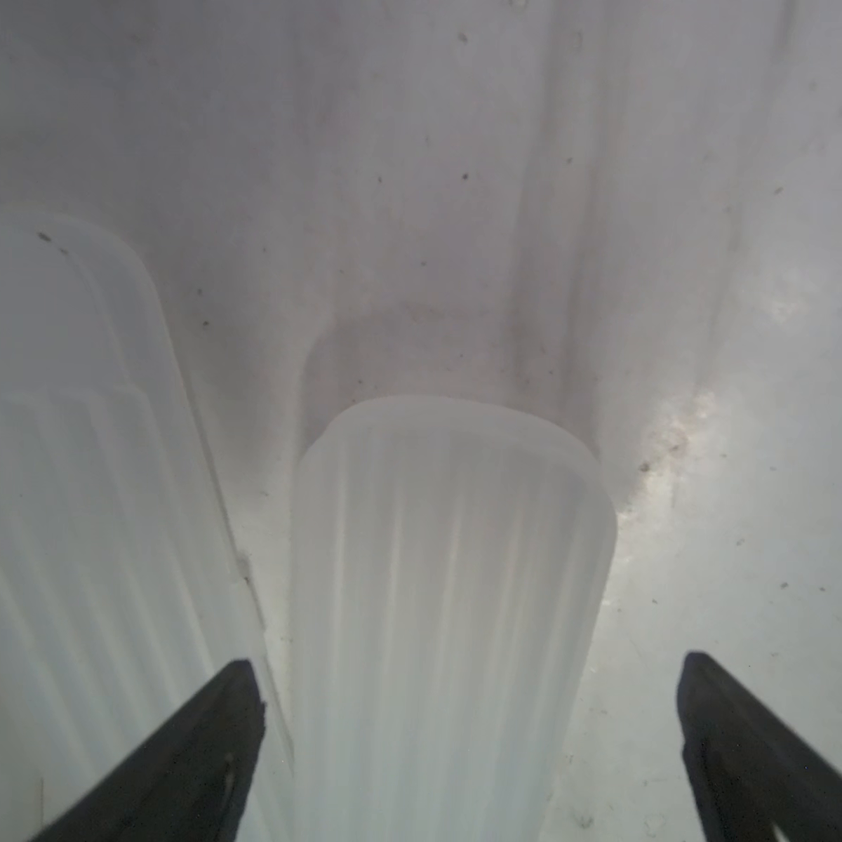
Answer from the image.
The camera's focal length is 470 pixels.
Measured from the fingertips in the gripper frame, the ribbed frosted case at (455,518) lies zero centimetres left, one centimetre up and four centimetres forward.
